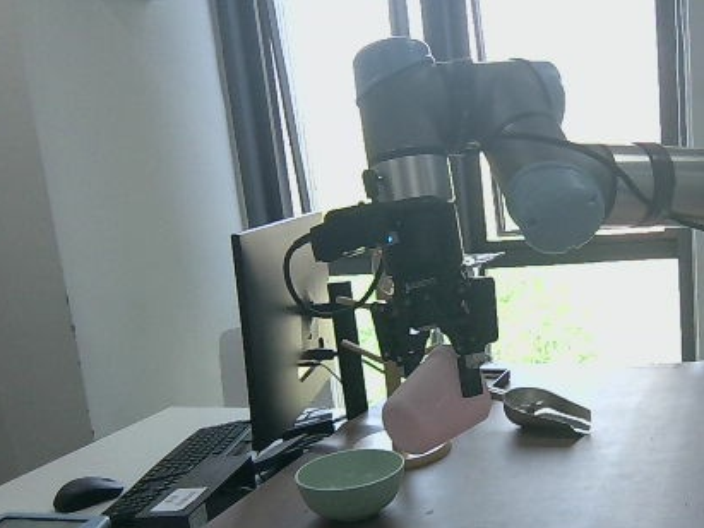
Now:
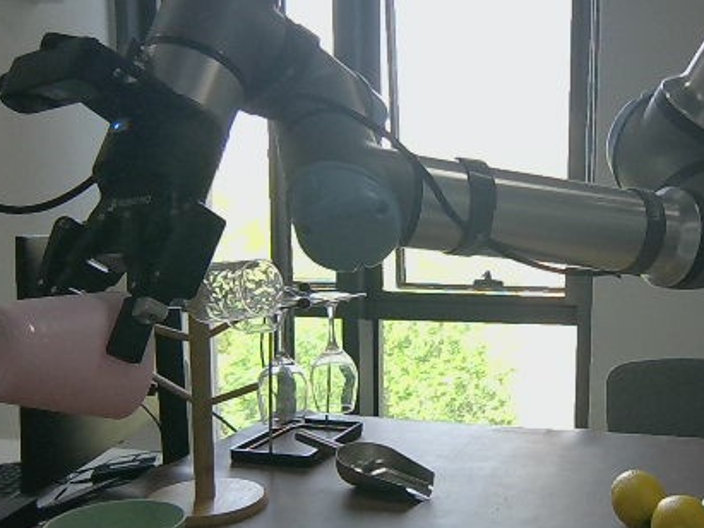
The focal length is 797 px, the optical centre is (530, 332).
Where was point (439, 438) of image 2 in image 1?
[580, 377]
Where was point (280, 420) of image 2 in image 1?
hidden
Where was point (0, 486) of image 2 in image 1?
[209, 447]
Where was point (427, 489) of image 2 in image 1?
[585, 424]
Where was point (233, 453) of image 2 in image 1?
hidden
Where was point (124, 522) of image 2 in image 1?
[350, 468]
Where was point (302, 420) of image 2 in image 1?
hidden
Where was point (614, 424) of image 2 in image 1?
out of view
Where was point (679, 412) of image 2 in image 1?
out of view
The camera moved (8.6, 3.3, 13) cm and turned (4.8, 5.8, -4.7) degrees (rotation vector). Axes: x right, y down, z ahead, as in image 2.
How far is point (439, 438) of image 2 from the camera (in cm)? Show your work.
Match in image 1: (580, 377)
Lens distortion: small
With the camera's turn undone = (580, 377) rotated by (-4.8, -5.8, 4.7) degrees = (493, 445)
Shift in x = 493 - 439 = 54 px
Pixels from centre = 493 - 530 = -37 px
Depth = (focal length × move right - pixels from centre × move ahead) / shift = (797 × 8.6 - (-37) × 13) / 54 = (6854.2 - (-481)) / 54 = 7335.2 / 54 = 135.8 cm
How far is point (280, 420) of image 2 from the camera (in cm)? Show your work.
Match in image 1: hidden, so can't triangulate
Depth ≈ 134.3 cm
